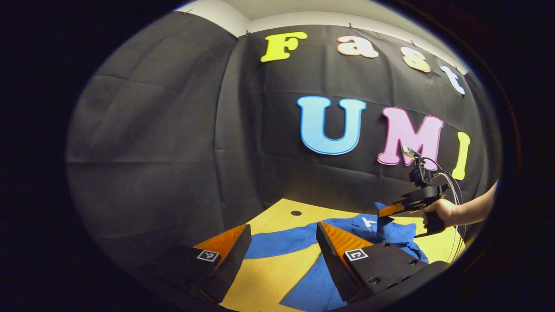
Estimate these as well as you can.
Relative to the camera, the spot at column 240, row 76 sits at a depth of 30.5 inches.
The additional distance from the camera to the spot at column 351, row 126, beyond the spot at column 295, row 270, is 12.8 inches.
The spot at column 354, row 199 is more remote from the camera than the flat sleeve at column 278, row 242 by 9.6 inches.
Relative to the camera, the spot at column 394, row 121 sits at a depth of 19.4 inches.
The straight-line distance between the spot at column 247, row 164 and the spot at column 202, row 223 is 18.6 inches.
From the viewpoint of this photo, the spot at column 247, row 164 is 32.7 inches away.
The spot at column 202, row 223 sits 25.0 inches from the camera.
